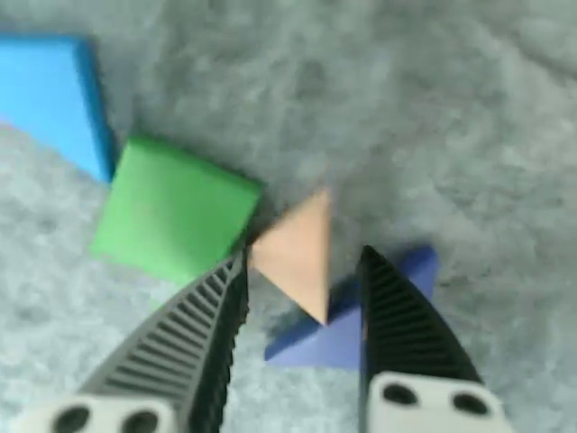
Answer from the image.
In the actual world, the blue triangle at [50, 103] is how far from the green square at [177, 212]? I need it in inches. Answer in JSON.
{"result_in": 1.5}
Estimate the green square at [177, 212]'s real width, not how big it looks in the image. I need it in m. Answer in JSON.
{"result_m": 0.035}
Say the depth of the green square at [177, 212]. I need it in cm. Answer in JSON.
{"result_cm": 11.0}
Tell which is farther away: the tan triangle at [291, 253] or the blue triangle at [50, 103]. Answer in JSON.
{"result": "tan triangle"}
